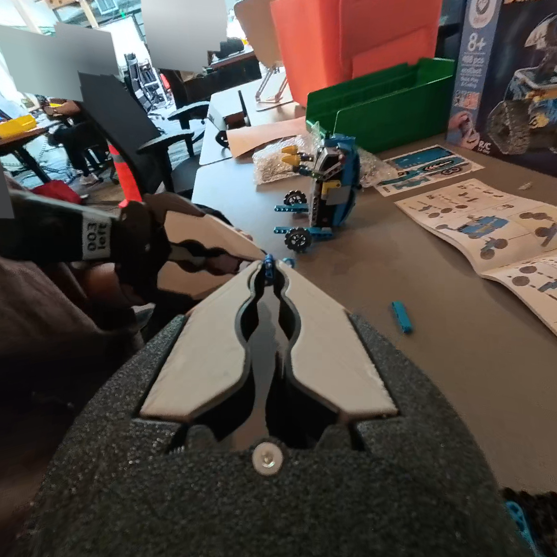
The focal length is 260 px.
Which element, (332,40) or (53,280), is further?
(332,40)

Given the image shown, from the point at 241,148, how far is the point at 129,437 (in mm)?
779

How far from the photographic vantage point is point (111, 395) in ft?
0.213

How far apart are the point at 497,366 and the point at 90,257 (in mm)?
361

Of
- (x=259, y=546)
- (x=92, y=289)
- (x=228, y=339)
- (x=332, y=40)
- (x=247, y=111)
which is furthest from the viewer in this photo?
(x=247, y=111)

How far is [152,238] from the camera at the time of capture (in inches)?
8.54

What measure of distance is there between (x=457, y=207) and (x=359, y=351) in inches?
15.99

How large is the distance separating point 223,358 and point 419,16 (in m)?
0.890

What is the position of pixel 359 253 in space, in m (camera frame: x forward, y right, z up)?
(0.372, 0.111, 0.032)

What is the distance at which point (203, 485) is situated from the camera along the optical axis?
4.6 centimetres

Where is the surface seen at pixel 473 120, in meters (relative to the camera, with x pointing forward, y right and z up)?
(0.483, 0.335, 0.271)

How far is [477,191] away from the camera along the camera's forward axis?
41.1 centimetres

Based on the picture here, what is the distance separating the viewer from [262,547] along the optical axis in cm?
3.9

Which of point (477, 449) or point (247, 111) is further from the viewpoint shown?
point (247, 111)

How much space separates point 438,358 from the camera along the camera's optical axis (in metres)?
0.247

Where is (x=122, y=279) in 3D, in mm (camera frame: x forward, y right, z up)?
(235, -142, -2)

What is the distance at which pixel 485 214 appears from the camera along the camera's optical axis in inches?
14.10

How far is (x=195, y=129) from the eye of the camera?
3.261 meters

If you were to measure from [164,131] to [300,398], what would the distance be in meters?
4.905

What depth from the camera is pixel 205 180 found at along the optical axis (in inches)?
26.88

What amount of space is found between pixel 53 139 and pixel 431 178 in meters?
3.827

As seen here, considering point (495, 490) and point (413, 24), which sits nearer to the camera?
point (495, 490)

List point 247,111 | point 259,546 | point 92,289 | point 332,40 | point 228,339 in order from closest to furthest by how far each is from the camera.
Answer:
1. point 259,546
2. point 228,339
3. point 92,289
4. point 332,40
5. point 247,111
